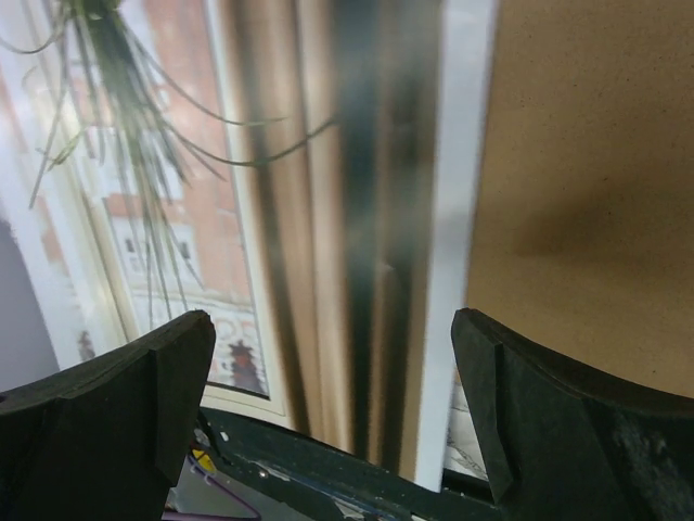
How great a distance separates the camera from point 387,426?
0.283 metres

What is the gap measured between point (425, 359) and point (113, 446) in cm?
17.1

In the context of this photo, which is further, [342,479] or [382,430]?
[342,479]

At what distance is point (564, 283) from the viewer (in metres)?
0.163

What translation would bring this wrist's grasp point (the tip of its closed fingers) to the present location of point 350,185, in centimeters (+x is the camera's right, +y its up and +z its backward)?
(0.6, 5.6, -5.3)

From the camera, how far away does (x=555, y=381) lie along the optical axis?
82 millimetres

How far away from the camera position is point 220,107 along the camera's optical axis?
235 millimetres

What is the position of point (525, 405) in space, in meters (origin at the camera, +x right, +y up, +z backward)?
(0.038, -0.030, -0.090)

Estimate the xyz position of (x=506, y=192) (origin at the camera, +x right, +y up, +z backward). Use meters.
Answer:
(0.059, 0.026, -0.159)

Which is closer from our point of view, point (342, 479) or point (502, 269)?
point (502, 269)

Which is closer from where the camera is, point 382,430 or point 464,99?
point 464,99

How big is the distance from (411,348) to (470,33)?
0.154 m

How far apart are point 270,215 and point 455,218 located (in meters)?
0.118

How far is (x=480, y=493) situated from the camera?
265 millimetres

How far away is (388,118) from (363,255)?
7.1cm

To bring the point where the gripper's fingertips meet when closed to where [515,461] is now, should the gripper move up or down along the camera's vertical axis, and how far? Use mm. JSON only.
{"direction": "down", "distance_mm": 26}

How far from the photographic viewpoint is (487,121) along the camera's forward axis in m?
0.152

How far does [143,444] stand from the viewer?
0.098 m

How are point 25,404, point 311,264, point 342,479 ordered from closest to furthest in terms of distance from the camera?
1. point 25,404
2. point 311,264
3. point 342,479

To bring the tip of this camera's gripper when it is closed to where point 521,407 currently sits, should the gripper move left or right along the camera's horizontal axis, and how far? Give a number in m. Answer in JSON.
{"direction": "right", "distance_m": 0.043}

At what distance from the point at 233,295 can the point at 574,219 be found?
0.240 meters

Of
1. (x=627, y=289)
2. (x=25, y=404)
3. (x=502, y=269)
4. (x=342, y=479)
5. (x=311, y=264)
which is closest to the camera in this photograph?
(x=25, y=404)

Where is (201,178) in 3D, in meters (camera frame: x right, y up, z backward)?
(-0.096, 0.054, -0.274)

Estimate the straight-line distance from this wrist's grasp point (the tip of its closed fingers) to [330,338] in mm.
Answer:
127

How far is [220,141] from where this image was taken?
0.247 metres

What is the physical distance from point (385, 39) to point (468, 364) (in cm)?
12.2

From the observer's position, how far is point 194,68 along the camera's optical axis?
9.13 inches
